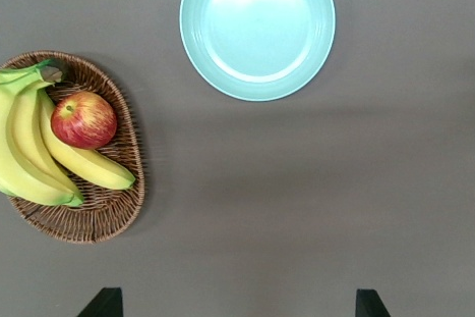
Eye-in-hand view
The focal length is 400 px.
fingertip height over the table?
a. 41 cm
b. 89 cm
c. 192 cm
a
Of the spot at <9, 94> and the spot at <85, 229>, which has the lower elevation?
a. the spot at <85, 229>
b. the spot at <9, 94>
a
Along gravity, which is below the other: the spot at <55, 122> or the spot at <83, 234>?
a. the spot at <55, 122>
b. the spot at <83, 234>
b
